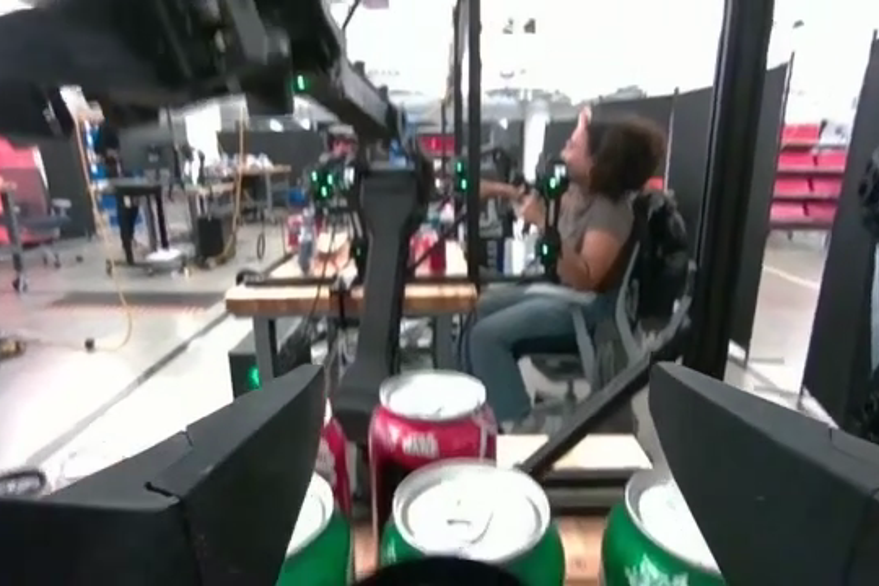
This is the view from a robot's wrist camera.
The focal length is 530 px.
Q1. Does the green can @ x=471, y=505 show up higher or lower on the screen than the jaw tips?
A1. lower

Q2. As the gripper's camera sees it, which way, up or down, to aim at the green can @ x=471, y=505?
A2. down

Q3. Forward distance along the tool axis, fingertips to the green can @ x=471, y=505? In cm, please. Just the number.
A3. 5.1

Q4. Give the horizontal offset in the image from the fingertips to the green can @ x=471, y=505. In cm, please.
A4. left: 0.1

